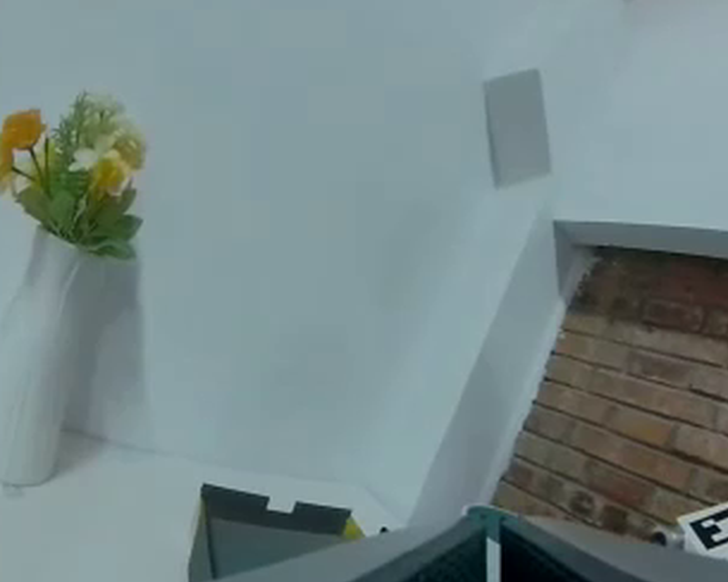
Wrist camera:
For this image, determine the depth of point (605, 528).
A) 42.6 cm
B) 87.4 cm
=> A
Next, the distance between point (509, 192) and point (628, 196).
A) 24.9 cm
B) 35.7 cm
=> A
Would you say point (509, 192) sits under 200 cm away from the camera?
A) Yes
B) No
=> A
